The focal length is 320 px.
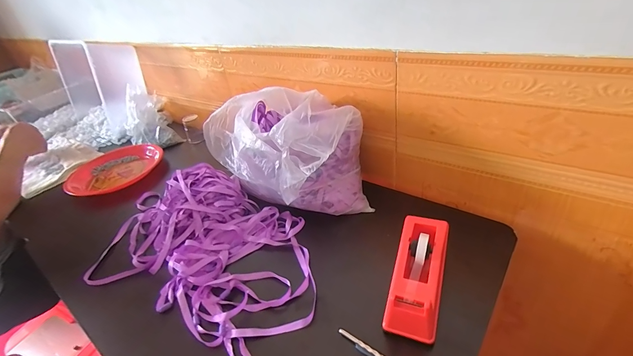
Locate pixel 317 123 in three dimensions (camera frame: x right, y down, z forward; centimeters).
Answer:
(0.1, -8.8, 51.3)

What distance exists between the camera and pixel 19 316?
902 millimetres

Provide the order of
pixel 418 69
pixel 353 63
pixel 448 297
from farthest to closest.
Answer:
pixel 353 63, pixel 418 69, pixel 448 297

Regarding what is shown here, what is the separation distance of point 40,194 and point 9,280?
9.78 inches

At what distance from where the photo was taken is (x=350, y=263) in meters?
0.510

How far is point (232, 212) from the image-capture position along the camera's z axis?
59.0 centimetres

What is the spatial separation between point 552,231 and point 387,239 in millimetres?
260

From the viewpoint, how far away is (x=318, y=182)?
0.549m

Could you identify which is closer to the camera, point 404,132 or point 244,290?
point 244,290

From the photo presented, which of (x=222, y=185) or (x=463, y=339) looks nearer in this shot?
(x=463, y=339)

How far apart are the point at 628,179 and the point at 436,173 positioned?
25.0cm

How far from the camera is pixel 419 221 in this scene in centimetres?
45.3

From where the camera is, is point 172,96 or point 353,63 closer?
point 353,63

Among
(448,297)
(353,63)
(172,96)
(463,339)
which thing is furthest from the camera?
(172,96)

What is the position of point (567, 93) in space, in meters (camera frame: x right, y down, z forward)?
(0.315, -0.106, 0.396)

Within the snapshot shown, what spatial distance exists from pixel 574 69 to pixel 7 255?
4.158ft

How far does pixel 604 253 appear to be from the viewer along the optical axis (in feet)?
1.554

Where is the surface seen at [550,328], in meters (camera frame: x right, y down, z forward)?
(0.465, 0.300, 0.628)

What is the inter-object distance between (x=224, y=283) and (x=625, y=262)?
1.949 feet

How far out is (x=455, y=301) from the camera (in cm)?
42.1

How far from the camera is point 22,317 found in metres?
0.908

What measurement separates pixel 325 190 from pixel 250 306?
22.3cm

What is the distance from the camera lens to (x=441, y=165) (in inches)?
22.21
